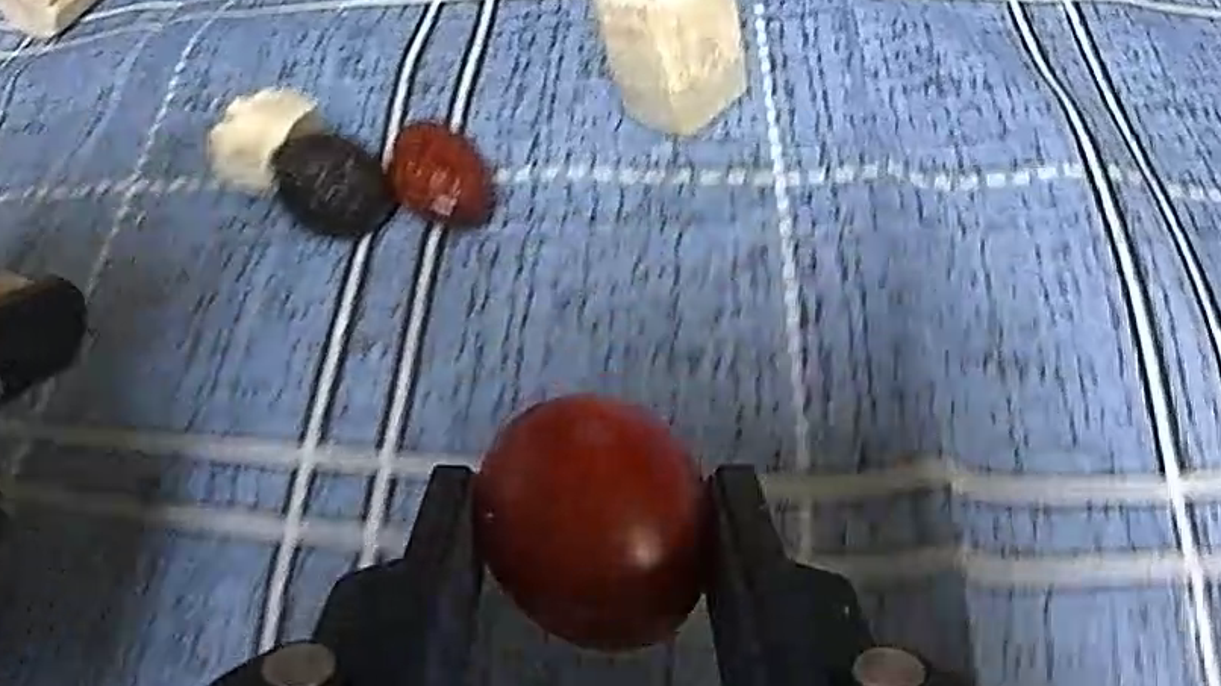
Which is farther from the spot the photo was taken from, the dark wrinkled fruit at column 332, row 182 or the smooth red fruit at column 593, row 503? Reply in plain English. Looks like the dark wrinkled fruit.
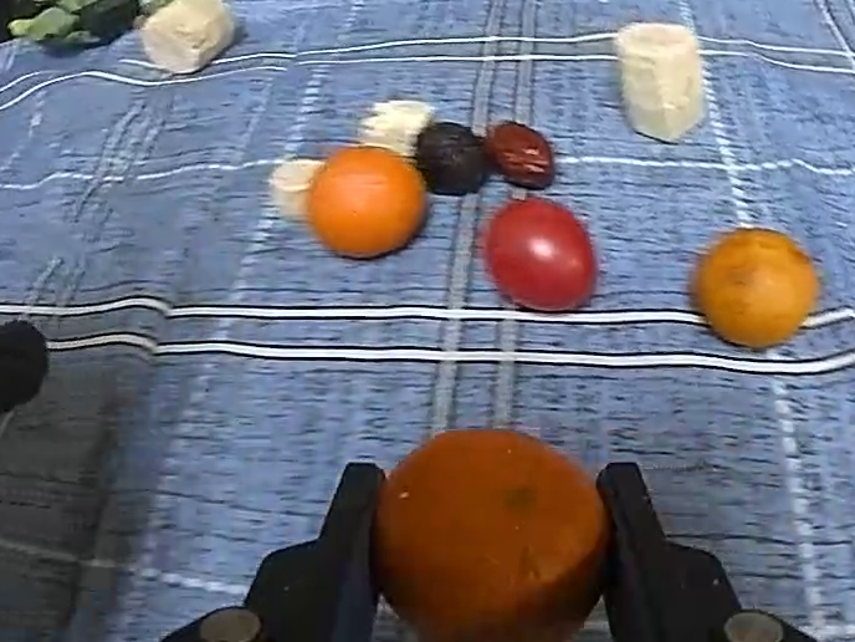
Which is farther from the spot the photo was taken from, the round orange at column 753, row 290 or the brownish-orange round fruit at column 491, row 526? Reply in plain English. Looks like the round orange.
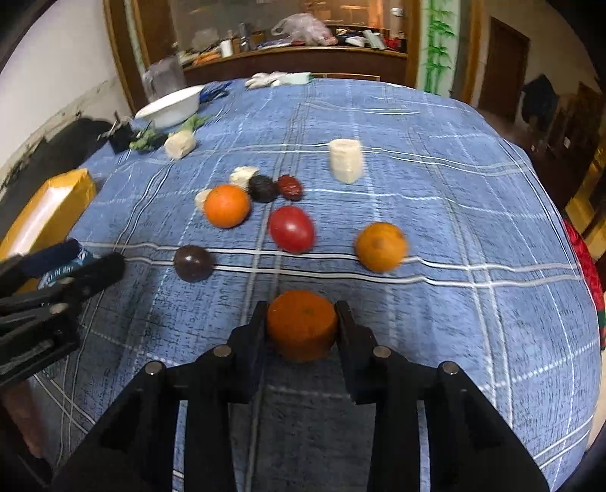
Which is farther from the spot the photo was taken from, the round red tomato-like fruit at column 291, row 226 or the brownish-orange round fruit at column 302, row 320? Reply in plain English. Looks like the round red tomato-like fruit.
